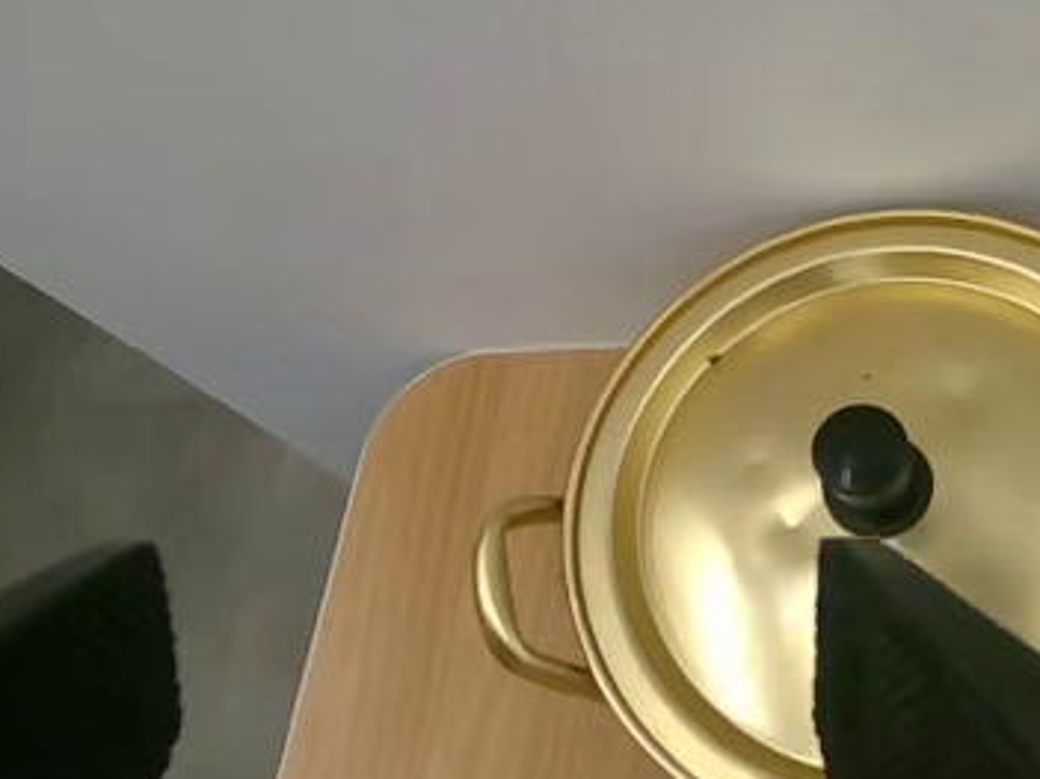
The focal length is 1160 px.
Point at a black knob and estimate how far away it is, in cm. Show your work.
Position in the image: (875, 475)
Endpoints: (831, 418), (907, 528)
Size in pixels = sqrt((907 - 831)^2 + (528 - 418)^2) = 134 px
Actual size: about 3.2 cm
Distance = focal length * actual size / size in pixels = 1160 * 3.2 / 134 = 27.7 cm
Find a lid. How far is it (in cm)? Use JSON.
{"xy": [955, 389], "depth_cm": 30.3}
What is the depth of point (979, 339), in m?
0.31
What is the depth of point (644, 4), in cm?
27.1
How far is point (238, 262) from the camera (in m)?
0.42
